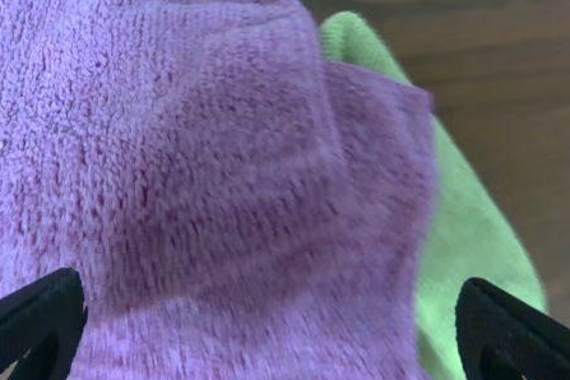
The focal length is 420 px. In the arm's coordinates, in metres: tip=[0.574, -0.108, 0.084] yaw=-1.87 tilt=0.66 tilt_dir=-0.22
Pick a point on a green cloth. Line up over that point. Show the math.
Green cloth: at (473, 248)
Spot straight below the gripper: (274, 293)
Gap right in the image ≈ 0.071 m
Gap up in the image ≈ 0.015 m
Image right, in the arm's axes = (cos(yaw), sin(yaw)) = (cos(-1.87), sin(-1.87)) = (-0.295, -0.956)
Image up, in the arm's axes = (-sin(yaw), cos(yaw)) = (0.956, -0.295)
Move = gap right × image right + gap up × image up = 0.071 × (-0.295, -0.956) + 0.015 × (0.956, -0.295) = (-0.007, -0.072) m
New position = tip + move = (0.574, -0.108) + (-0.007, -0.072) = (0.567, -0.180) m
Distance to move = √((-0.007)² + (-0.072)²) = 0.072 m
Lined up before moving (within 0.02 m)? 0.072 ≥ 0.02, so no
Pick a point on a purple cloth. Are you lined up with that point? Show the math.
Purple cloth: at (197, 163)
Spot straight below the gripper: (274, 293)
Gap right in the image ≈ -0.024 m
Gap up in the image ≈ 0.040 m
Image right, in the arm's axes = (cos(yaw), sin(yaw)) = (cos(-1.87), sin(-1.87)) = (-0.295, -0.956)
Image up, in the arm's axes = (-sin(yaw), cos(yaw)) = (0.956, -0.295)
Move = gap right × image right + gap up × image up = -0.024 × (-0.295, -0.956) + 0.040 × (0.956, -0.295) = (0.045, 0.011) m
New position = tip + move = (0.574, -0.108) + (0.045, 0.011) = (0.619, -0.097) m
Distance to move = √(0.045² + 0.011²) = 0.046 m
Lined up (within 0.02 m)? 0.046 ≥ 0.02, so no
